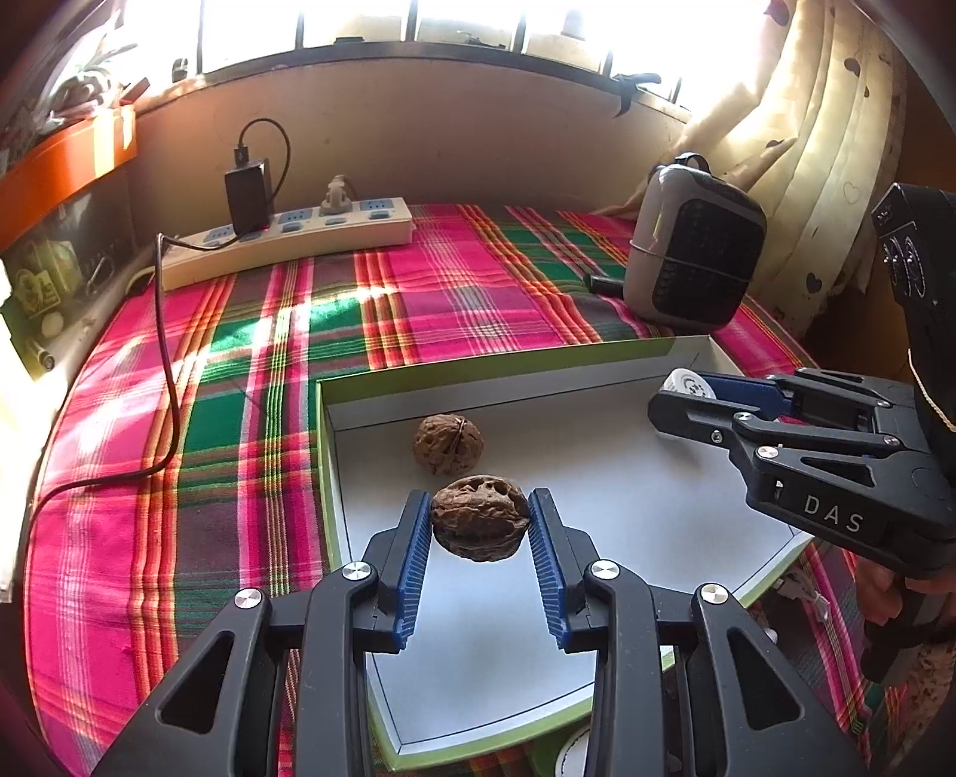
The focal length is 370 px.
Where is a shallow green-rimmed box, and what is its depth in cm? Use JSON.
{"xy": [479, 678], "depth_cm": 10.7}
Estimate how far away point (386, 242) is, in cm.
30.3
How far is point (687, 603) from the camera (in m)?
0.066
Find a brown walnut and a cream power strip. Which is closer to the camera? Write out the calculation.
Brown walnut: at (479, 516), depth ≈ 10.6 cm
Cream power strip: at (373, 222), depth ≈ 28.8 cm
Depths: 10.6 < 28.8
Closer: brown walnut
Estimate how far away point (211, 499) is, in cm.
13.6
